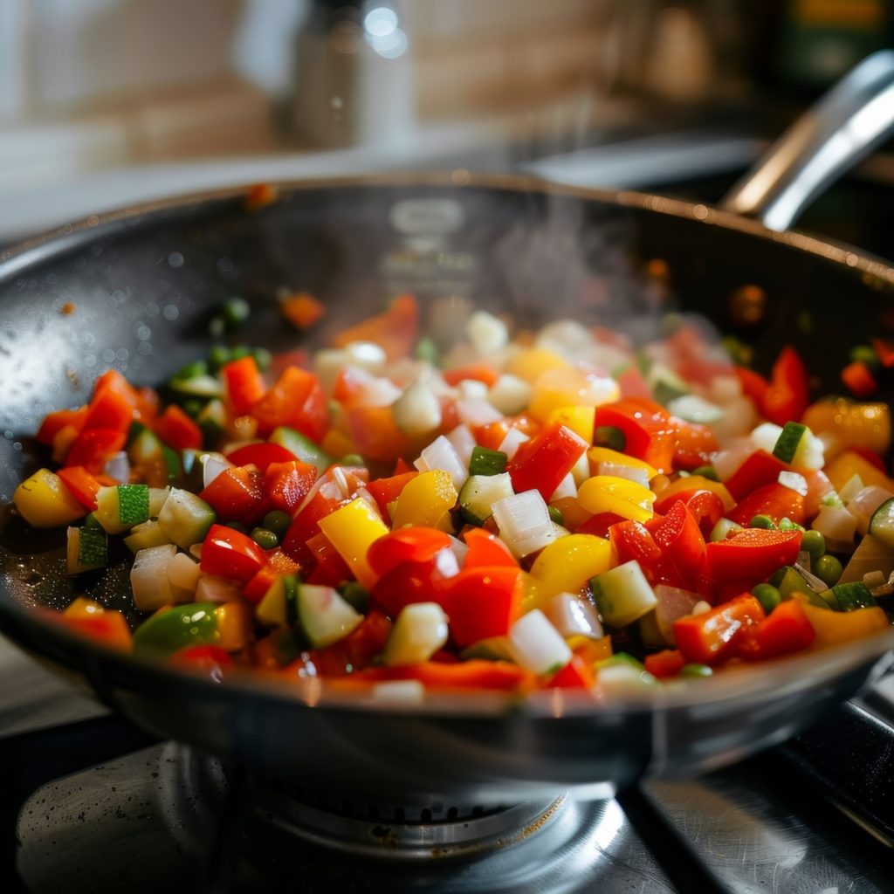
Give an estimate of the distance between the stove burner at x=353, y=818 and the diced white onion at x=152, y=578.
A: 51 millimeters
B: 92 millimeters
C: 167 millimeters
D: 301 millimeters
B: 92 millimeters
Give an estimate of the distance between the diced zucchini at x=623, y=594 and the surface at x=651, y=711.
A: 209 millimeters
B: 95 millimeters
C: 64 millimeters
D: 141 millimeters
B: 95 millimeters
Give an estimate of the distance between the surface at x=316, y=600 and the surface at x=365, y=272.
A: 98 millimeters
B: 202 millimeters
B: 202 millimeters
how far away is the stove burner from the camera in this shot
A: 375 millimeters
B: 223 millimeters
A: 375 millimeters
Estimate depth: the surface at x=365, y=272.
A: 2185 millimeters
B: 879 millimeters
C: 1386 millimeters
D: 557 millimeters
D: 557 millimeters
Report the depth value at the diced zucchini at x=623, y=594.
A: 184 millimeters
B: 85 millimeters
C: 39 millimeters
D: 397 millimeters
D: 397 millimeters
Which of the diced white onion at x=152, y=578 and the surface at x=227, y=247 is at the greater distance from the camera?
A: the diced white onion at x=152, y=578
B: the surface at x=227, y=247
B: the surface at x=227, y=247
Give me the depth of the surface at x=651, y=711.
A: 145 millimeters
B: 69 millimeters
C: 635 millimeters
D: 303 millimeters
D: 303 millimeters
